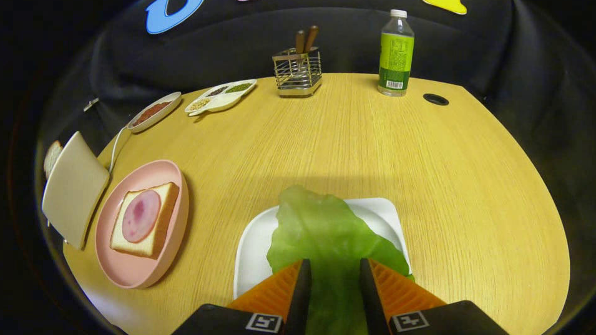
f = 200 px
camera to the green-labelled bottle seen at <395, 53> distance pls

28.8 cm

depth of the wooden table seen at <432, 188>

18.5 cm

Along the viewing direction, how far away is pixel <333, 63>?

54.1 cm

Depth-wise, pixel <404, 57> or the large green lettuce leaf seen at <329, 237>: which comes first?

the large green lettuce leaf seen at <329, 237>

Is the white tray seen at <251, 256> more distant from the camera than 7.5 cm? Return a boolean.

true

